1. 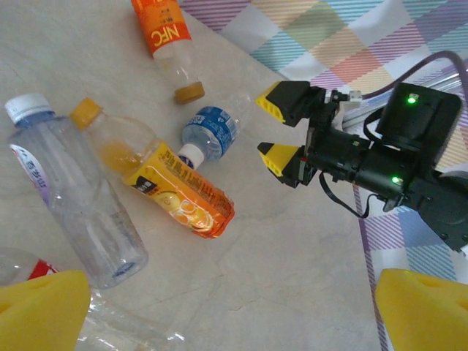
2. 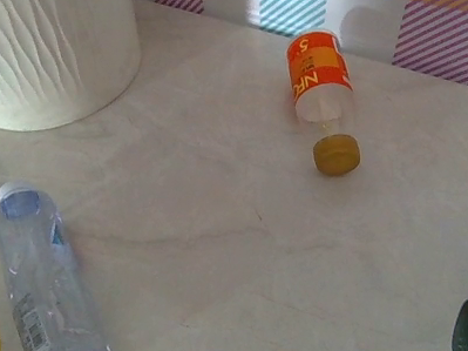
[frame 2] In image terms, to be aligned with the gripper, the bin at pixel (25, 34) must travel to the right.
